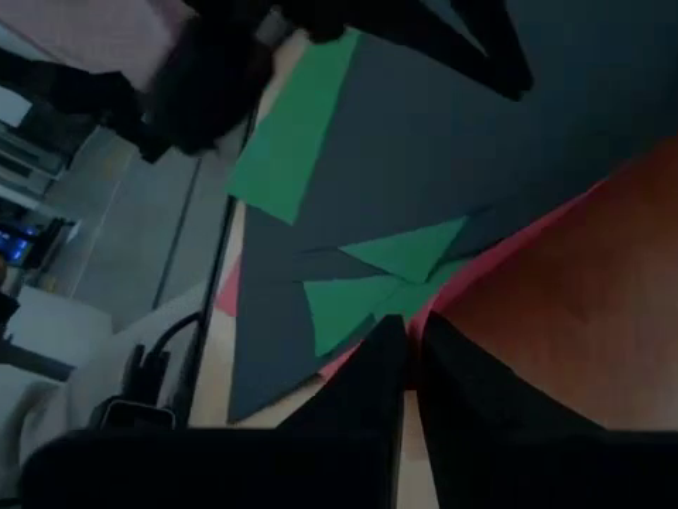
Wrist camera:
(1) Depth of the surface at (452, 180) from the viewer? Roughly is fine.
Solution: Roughly 233 mm.
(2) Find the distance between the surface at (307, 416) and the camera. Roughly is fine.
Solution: Roughly 61 mm.
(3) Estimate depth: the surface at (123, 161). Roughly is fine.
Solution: Roughly 3534 mm.
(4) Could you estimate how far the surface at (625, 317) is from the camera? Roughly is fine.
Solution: Roughly 148 mm.
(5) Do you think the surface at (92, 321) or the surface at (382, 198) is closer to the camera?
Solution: The surface at (382, 198).
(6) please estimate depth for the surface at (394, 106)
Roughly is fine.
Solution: Roughly 300 mm.
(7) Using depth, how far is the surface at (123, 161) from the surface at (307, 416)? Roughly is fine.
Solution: Roughly 3901 mm.
